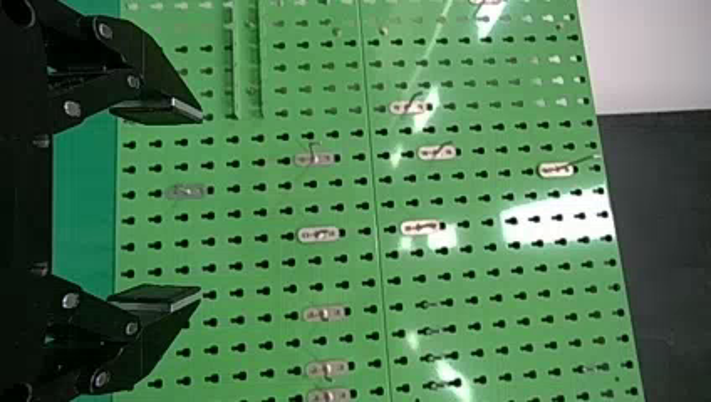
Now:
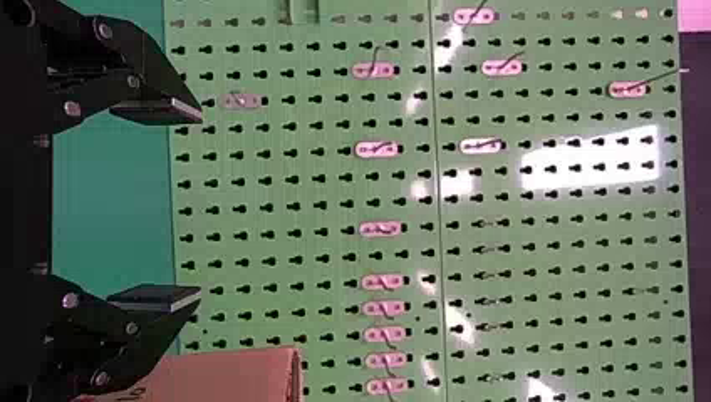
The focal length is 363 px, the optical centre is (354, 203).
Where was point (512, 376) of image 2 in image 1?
out of view
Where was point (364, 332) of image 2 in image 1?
out of view
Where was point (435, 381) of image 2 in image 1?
out of view
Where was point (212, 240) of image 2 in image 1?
hidden
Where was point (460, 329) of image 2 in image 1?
out of view
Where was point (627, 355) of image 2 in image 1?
out of view
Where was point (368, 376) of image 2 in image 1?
out of view
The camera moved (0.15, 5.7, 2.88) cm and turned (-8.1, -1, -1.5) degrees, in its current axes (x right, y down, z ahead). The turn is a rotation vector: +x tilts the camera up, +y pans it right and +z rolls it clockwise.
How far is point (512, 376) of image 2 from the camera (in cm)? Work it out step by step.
Same point in image 1: out of view, so can't triangulate
Estimated depth ≈ 73.9 cm
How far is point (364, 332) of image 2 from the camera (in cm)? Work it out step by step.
Same point in image 1: out of view, so can't triangulate
Estimated depth ≈ 71.2 cm
